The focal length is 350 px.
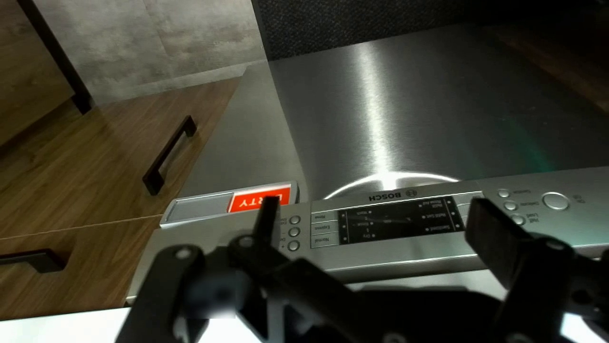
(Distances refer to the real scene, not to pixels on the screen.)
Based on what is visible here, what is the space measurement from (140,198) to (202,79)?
0.613 meters

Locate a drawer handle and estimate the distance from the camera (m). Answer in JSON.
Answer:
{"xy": [166, 152], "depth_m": 0.604}

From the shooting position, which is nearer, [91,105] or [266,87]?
[266,87]

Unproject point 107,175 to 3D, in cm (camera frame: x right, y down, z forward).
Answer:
(-36.9, 0.5, 64.7)

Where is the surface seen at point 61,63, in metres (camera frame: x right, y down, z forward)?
(-0.697, -0.310, 0.994)

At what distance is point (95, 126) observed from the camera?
0.889 meters

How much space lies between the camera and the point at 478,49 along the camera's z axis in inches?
28.53

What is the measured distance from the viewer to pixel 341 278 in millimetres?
330

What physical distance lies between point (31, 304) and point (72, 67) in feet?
2.855

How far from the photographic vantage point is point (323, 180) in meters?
0.455

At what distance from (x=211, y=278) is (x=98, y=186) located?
2.007 ft

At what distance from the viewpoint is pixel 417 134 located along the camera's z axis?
50.3 centimetres

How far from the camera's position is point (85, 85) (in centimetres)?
109.5

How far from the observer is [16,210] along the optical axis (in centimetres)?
61.0

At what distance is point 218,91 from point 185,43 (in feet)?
0.737

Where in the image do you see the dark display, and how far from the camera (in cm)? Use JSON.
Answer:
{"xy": [402, 220], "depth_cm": 35.5}

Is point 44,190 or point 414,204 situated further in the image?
point 44,190

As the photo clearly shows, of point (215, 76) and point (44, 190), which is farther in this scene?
point (215, 76)

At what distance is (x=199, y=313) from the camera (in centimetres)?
10.6
